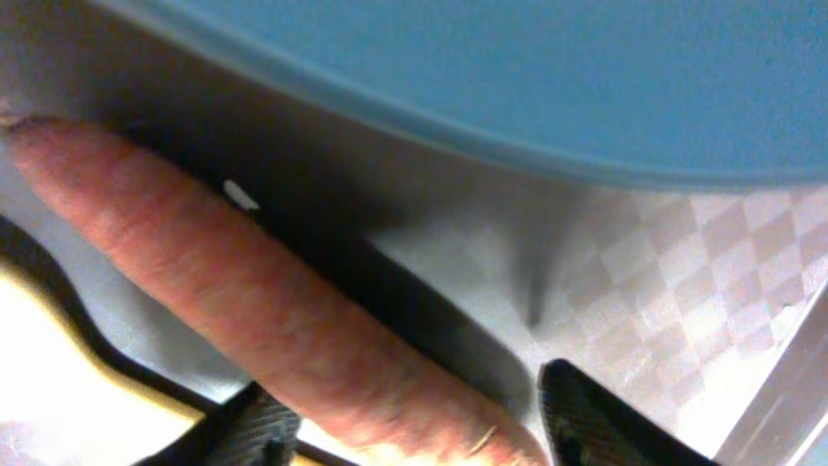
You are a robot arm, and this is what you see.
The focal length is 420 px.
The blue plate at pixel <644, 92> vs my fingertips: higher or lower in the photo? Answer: higher
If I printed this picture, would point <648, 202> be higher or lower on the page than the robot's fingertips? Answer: higher
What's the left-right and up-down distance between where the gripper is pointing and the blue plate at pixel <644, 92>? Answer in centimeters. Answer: right 4.7 and up 6.1
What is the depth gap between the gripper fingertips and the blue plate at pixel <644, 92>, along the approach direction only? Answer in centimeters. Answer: 1.8
